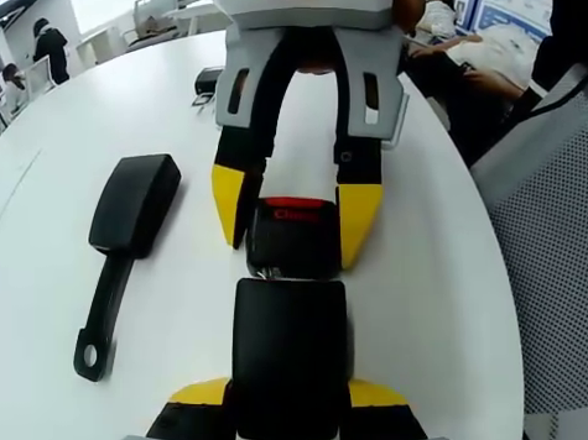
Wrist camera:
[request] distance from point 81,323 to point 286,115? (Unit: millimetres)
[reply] Somewhere around 248 millimetres.
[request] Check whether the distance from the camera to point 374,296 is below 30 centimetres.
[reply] yes
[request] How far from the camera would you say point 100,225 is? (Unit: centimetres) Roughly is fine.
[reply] 14 centimetres or so.
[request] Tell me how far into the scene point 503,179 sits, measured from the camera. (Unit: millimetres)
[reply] 189 millimetres.
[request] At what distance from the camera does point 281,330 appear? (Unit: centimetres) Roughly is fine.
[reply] Looks like 10 centimetres.
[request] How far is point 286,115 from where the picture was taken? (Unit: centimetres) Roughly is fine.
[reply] Depth: 24 centimetres.
